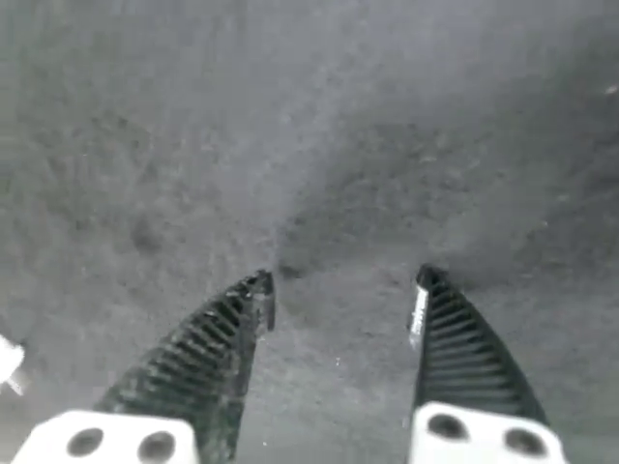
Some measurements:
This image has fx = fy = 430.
Depth-wise, which is further back, pixel (164,172) or pixel (459,87)?
=> Pixel (164,172).
in the picture how much farther away pixel (394,110) is than pixel (463,431)
=> 2.2 cm.
How far into the scene is pixel (44,319), counting from the camera?
=> 16.3 cm.
Tell me the distance between the camera and pixel (182,204).
=> 12.0 cm.
Let me check the distance from pixel (394,110) to pixel (182,204).
=> 6.2 cm.
Between pixel (459,87) and pixel (44,319), what's the distance?
=> 16.2 cm.
Find the distance between pixel (509,196) and pixel (463,431).
=> 5.7 cm.
